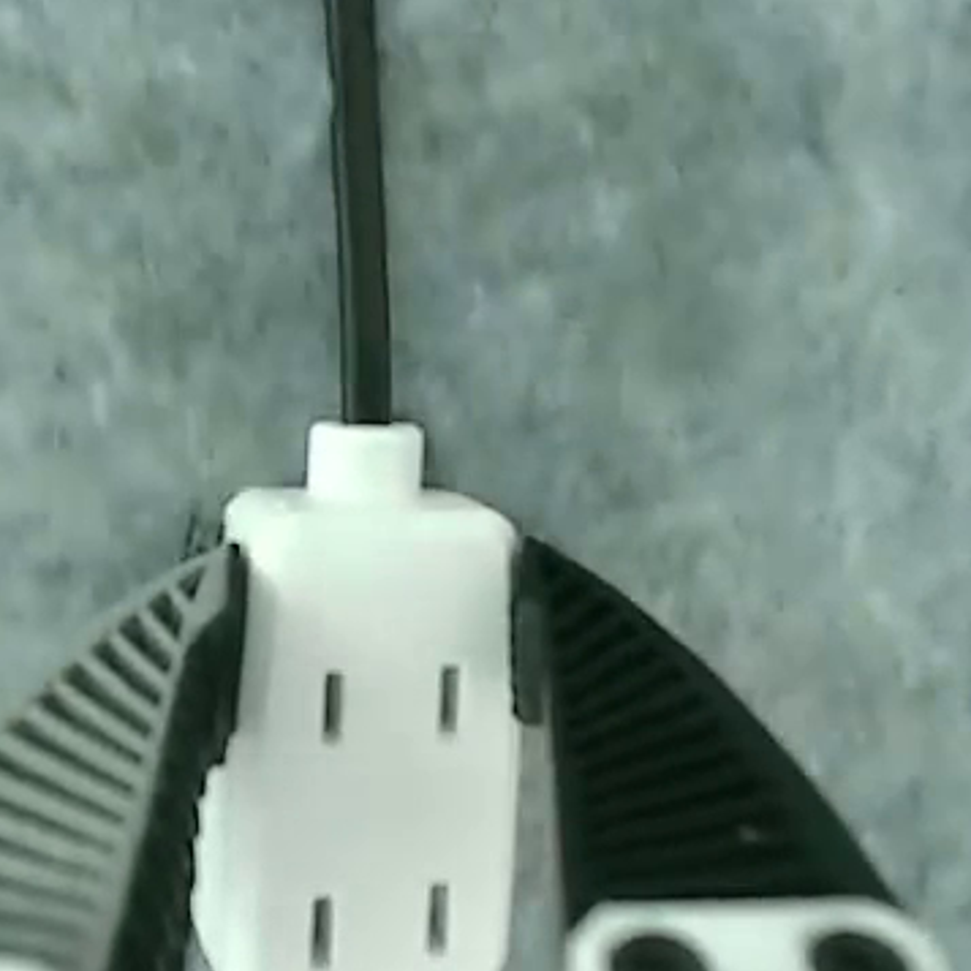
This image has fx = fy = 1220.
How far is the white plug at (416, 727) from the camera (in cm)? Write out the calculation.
Real size ≈ 2.8 cm
Endpoints: (242, 718), (519, 733)
Apparent size = sqrt((519 - 242)^2 + (733 - 718)^2) = 277 px
Distance = focal length * real size / apparent size = 1220 * 2.8 / 277 = 12.3 cm
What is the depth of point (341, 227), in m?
0.12
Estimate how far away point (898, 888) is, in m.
0.15
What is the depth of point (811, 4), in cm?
12.8
